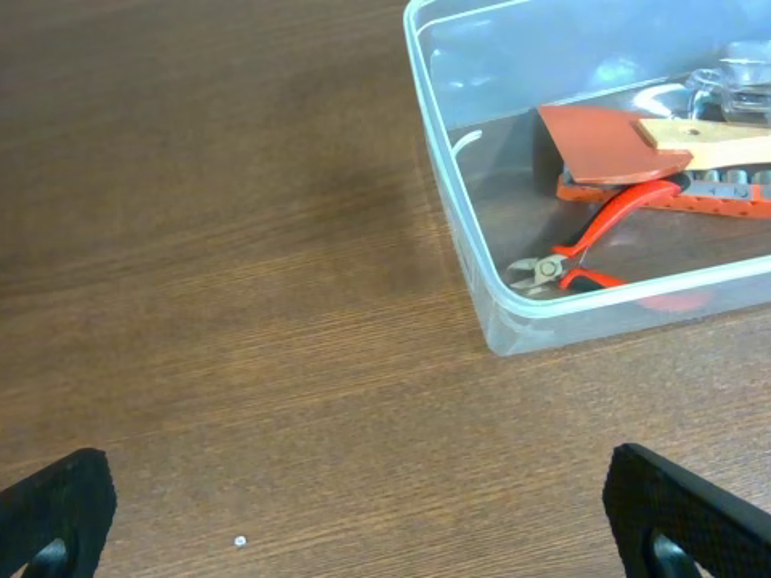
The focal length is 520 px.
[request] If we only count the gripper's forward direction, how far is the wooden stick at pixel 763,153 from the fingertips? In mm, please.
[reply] 227 mm.
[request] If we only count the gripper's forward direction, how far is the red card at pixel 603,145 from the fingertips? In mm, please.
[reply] 241 mm.
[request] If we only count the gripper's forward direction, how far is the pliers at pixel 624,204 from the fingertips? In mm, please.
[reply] 213 mm.
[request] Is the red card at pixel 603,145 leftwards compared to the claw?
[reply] No.
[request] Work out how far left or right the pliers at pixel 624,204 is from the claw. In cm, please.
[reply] 14.6 cm right.
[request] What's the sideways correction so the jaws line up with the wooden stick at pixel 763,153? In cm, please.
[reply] 22.6 cm right.
